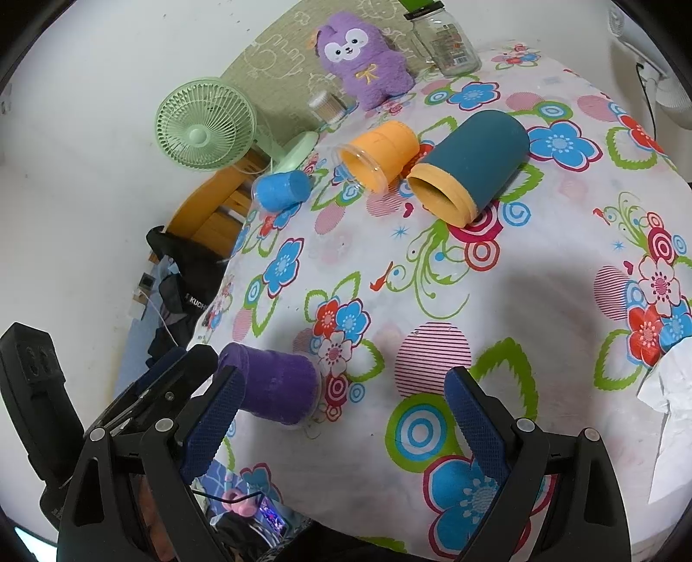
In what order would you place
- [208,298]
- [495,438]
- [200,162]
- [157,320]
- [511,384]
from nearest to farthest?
[495,438]
[511,384]
[200,162]
[208,298]
[157,320]

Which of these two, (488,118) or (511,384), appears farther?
(488,118)

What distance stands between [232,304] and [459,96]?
19.22 inches

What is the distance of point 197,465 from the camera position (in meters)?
0.06

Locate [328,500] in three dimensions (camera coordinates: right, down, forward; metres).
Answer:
(-0.013, 0.167, 0.170)

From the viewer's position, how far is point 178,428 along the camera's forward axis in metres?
0.07

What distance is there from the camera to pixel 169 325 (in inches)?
40.21

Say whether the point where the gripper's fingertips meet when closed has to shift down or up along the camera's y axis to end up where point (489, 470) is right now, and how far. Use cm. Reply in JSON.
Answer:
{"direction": "down", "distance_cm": 2.2}

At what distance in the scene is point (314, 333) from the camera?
0.27 m

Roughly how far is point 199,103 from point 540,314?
1.846 feet

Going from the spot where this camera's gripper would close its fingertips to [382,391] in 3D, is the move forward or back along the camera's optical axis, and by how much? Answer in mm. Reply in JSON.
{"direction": "forward", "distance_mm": 60}

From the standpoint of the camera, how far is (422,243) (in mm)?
222

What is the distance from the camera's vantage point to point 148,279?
116.2 cm

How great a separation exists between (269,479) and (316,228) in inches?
12.12

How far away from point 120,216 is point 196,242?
45.0cm

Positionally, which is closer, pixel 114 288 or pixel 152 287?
pixel 114 288

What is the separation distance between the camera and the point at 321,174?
1.374 ft

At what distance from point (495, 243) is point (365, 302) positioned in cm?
12.3

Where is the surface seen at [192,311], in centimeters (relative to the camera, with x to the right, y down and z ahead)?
(-61.2, 6.5, 95.6)

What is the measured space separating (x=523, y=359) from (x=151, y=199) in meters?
1.18

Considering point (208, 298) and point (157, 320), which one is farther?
point (157, 320)

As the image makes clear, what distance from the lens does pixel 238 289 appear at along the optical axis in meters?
0.43

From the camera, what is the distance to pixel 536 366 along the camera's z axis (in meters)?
0.12

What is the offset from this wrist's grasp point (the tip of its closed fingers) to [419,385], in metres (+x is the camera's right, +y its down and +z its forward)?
(0.052, 0.026, 0.043)

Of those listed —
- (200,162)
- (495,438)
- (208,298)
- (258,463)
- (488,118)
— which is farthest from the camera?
(208,298)

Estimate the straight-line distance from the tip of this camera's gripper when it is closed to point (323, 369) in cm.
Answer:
11.3

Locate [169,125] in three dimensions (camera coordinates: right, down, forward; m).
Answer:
(-0.337, -0.330, 0.354)
